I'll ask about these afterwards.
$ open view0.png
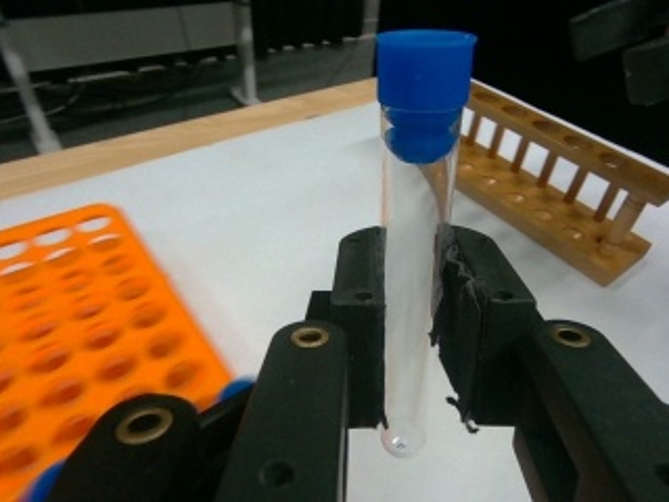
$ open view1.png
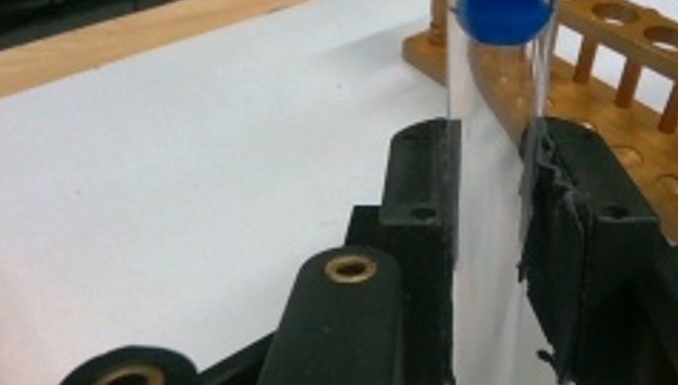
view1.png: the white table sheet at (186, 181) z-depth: 330 mm.
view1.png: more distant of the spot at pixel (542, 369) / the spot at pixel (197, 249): The spot at pixel (197, 249).
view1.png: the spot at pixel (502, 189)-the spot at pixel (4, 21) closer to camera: The spot at pixel (502, 189).
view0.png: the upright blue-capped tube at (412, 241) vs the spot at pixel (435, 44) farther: The upright blue-capped tube at (412, 241).
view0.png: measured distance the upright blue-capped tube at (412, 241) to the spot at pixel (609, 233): 321 mm.
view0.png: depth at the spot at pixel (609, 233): 333 mm.
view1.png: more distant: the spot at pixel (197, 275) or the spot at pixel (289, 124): The spot at pixel (289, 124).
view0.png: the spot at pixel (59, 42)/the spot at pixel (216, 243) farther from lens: The spot at pixel (59, 42).
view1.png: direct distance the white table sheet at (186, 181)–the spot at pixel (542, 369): 196 mm.
